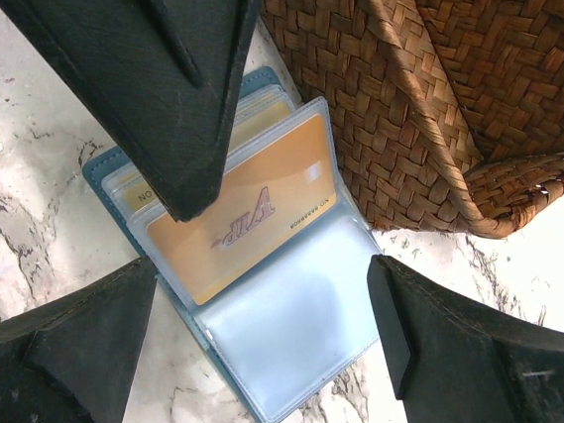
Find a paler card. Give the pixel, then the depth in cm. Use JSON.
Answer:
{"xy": [134, 198], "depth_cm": 16.4}

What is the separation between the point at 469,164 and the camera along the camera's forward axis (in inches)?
9.80

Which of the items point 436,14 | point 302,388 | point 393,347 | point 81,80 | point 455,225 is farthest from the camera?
point 436,14

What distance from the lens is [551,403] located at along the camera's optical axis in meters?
0.055

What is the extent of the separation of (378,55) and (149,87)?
90 mm

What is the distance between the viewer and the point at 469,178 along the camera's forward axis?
233 millimetres

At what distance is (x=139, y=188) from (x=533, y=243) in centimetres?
25.8

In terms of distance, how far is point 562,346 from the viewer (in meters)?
0.060

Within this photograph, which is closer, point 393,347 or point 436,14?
point 393,347

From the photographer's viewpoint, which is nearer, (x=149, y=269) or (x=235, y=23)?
(x=235, y=23)

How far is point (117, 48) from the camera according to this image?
0.271 ft

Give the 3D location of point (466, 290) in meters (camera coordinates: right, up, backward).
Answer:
(0.117, -0.051, -0.246)

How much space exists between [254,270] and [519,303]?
194mm

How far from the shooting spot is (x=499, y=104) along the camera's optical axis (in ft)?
0.779

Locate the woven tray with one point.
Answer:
(426, 94)

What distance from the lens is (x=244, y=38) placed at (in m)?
0.094

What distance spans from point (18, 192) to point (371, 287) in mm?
153

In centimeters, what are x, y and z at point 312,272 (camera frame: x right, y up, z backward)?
(1.5, -3.0, -19.2)

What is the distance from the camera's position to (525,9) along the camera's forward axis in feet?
0.661
